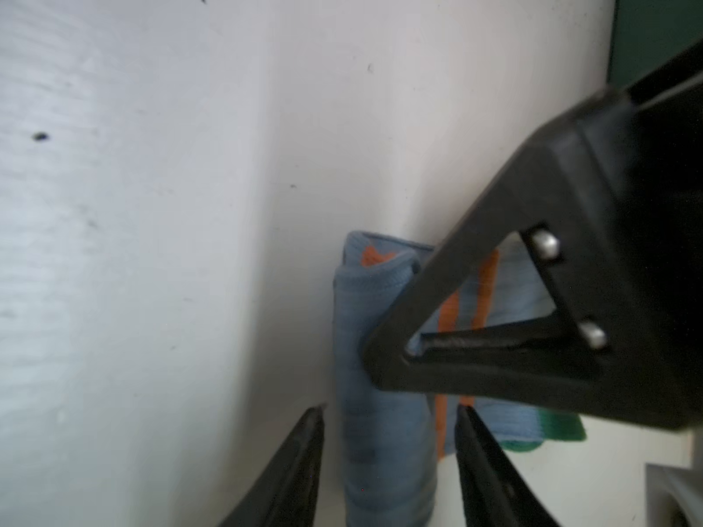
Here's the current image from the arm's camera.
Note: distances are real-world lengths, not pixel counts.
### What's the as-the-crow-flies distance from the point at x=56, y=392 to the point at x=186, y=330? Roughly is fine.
Approximately 0.03 meters.

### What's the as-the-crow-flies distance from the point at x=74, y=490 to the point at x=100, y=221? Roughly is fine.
Approximately 0.06 meters.

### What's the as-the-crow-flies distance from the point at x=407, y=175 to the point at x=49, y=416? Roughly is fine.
Approximately 0.12 meters.

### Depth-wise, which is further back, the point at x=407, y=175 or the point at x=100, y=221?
The point at x=407, y=175 is further.

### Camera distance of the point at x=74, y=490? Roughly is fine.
I'd say 0.09 meters.

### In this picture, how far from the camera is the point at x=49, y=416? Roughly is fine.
Somewhere near 0.08 meters.

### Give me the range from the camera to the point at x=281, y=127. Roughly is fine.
It's 0.10 meters away.

